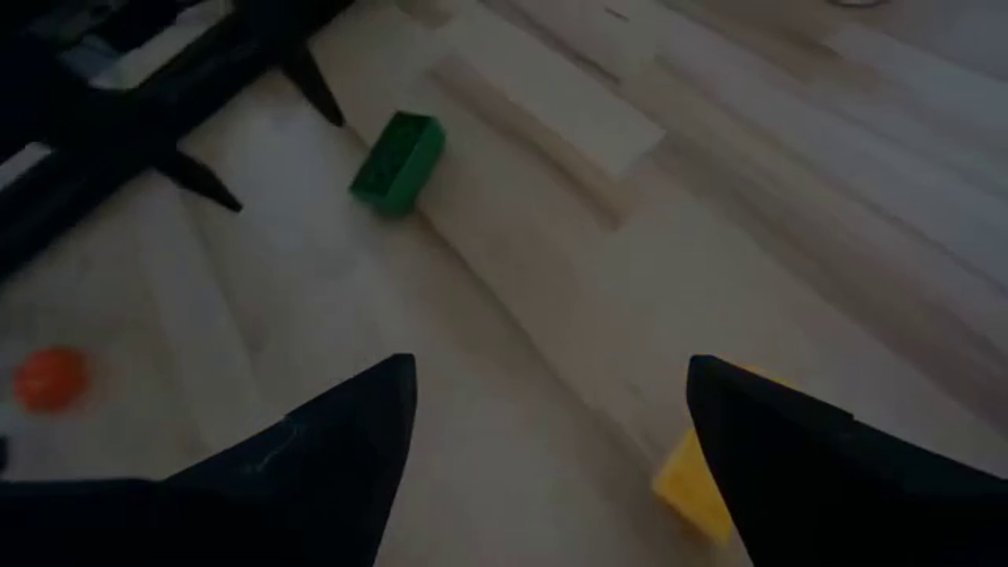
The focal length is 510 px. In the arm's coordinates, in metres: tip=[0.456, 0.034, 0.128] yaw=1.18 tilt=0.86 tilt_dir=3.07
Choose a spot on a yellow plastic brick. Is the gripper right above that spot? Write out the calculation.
Yellow plastic brick: at (692, 471)
Spot straight below the gripper: (636, 453)
Offset right in the picture: about 0.023 m
Offset up in the picture: about -0.010 m
Picture right, in the arm's axes = (cos(yaw), sin(yaw)) = (cos(1.18), sin(1.18)) = (0.381, 0.925)
Picture up, in the arm's axes = (-sin(yaw), cos(yaw)) = (-0.925, 0.381)
Move = offset right * picture right + offset up * picture up = 0.023 * (0.381, 0.925) + (-0.010) * (-0.925, 0.381) = (0.018, 0.017) m
Goal = tip + move = (0.456, 0.034) + (0.018, 0.017) = (0.474, 0.051) m
Length of the move = sqrt(0.018^2 + 0.017^2) = 0.025 m
Lined up (within 0.02 m)? 0.025 >= 0.02, so no
